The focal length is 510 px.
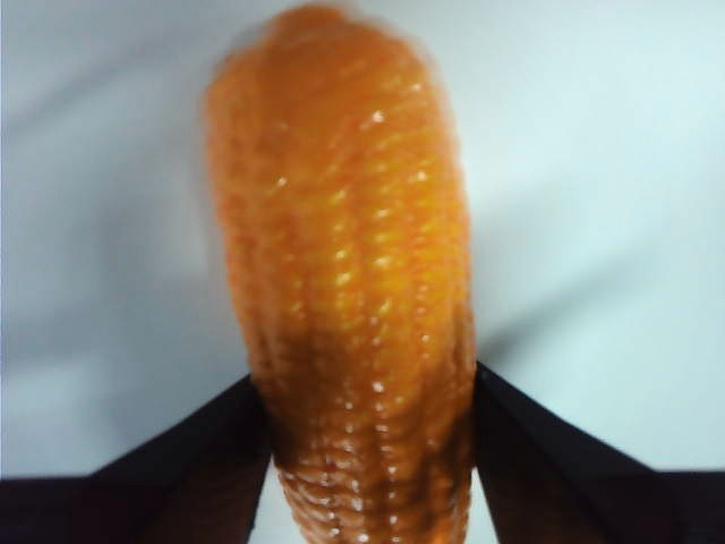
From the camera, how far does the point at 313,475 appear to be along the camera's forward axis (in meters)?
0.10

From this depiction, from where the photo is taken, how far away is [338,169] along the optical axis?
0.09 meters

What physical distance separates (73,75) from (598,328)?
0.524 ft

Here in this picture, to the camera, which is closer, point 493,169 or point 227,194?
point 227,194

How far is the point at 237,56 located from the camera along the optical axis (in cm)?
9.5

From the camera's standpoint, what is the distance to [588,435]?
0.299ft

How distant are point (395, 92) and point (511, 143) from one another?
65mm

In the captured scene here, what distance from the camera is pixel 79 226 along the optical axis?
13.2 cm

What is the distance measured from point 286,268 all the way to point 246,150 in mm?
21

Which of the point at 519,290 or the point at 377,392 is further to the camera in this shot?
the point at 519,290

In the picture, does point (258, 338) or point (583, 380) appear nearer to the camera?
point (258, 338)

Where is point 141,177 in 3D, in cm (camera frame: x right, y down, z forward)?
(-5.9, -2.4, 13.2)

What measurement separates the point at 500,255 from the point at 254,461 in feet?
0.28

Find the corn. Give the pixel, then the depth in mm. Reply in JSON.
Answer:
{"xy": [344, 282], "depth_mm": 88}

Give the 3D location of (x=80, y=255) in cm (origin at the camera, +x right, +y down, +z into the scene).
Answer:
(-7.5, -0.4, 13.3)

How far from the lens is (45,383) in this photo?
13.7 cm

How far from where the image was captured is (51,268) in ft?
0.43

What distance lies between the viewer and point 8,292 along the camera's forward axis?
5.19 inches
